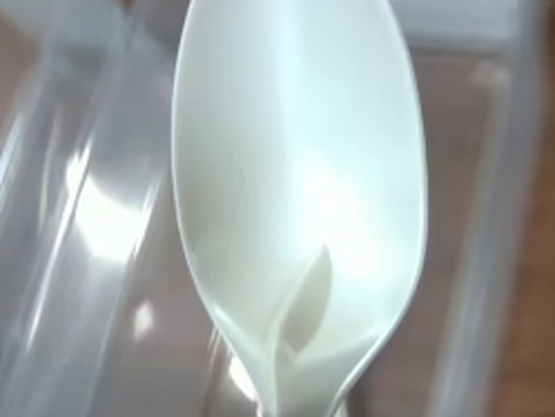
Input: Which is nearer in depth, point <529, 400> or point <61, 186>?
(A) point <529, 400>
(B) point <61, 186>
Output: A
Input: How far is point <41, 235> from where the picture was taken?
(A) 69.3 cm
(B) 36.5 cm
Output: B
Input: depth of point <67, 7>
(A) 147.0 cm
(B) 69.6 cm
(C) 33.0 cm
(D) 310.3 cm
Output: C
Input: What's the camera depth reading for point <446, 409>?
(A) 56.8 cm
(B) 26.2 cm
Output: B
